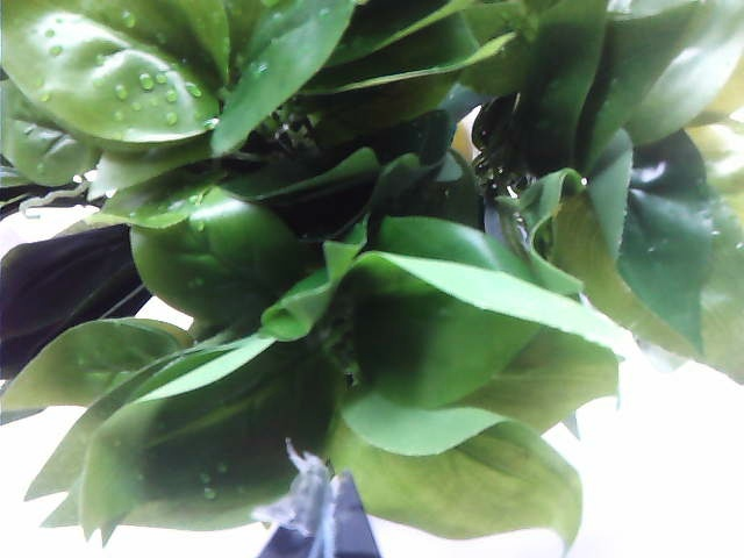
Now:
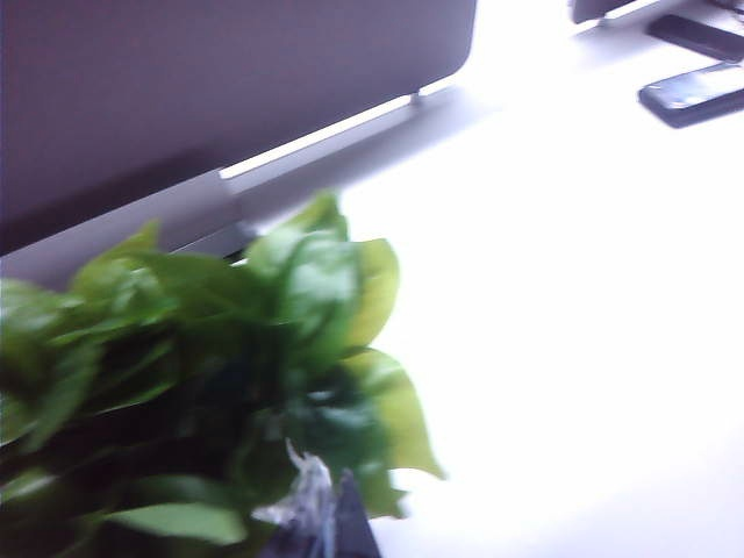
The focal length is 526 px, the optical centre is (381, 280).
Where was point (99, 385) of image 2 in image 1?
[347, 53]
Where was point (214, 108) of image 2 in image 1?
out of view
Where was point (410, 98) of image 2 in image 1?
out of view
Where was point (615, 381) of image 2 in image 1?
out of view
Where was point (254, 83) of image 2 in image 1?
out of view
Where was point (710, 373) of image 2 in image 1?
out of view
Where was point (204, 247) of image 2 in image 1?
hidden
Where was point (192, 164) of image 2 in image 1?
out of view
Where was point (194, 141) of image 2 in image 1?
out of view
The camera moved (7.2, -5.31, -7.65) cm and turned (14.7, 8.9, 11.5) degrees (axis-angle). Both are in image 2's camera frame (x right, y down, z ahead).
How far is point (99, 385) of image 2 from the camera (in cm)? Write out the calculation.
Match in image 1: (347, 53)
Lens distortion: small
With the camera's turn undone = (347, 53) rotated by (-14.7, -8.9, -11.5) degrees = (239, 214)
Disparity in y = 214 - 385 = -171 px
Pixels from centre = 214 - 280 = -66 px
Depth = (focal length * move down - pixels from centre * move ahead) / disparity = (526 * (-5.31) - (-66) * (-7.65)) / (-171) = (-2793.06 - 504.9) / (-171) = -3297.96 / (-171) = 19.3 cm
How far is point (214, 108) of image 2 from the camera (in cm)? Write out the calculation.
Match in image 1: out of view, so can't triangulate
Depth: about 59.8 cm
